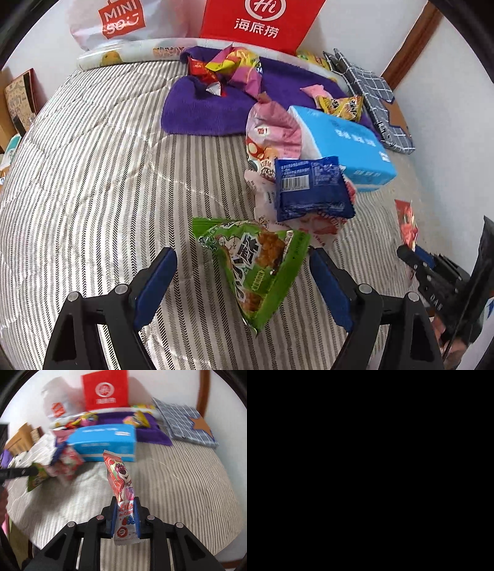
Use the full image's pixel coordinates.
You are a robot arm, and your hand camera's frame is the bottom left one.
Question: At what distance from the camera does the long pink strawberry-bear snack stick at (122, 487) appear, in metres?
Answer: 0.116 m.

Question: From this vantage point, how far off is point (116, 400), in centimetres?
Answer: 36.0 cm.

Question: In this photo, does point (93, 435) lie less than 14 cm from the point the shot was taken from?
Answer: No.

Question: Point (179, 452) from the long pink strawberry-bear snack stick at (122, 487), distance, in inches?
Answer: 8.3 in.

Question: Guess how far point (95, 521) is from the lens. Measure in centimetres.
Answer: 7.1 cm.

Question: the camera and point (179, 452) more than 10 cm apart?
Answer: Yes.

